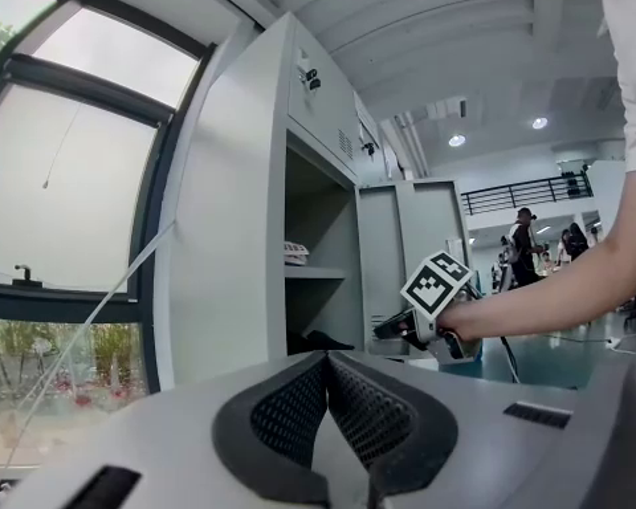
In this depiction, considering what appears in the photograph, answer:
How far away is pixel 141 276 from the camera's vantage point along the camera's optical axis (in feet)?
1.882

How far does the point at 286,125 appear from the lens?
28.3cm

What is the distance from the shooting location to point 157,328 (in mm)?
546

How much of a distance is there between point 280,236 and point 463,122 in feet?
19.233

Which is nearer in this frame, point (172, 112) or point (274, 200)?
point (274, 200)

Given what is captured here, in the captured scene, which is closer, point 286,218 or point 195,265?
point 195,265

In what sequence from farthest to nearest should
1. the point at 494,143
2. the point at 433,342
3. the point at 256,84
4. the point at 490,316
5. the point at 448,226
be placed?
the point at 494,143, the point at 448,226, the point at 256,84, the point at 433,342, the point at 490,316

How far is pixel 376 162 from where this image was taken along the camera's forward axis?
0.670 meters

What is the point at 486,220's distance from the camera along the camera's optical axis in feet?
14.616

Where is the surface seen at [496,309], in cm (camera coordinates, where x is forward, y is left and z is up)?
(22.0, -25.0, -7.8)

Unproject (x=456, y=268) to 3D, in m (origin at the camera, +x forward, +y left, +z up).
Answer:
(0.256, -0.202, -0.020)

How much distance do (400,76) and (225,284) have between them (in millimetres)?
2153

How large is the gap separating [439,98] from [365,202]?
163.7cm

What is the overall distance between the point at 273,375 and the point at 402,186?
481 millimetres

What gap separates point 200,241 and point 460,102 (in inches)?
214.76

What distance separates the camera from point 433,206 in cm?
43.2

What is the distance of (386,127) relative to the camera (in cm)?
402.6

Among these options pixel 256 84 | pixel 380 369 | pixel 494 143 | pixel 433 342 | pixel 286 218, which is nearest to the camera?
pixel 380 369

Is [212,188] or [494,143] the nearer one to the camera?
[212,188]

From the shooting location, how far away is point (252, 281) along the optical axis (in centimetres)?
23.4

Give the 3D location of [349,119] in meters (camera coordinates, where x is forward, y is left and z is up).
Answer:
(0.510, -0.088, 0.389)

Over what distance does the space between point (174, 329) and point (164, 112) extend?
901mm

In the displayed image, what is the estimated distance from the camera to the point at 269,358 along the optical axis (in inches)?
8.15
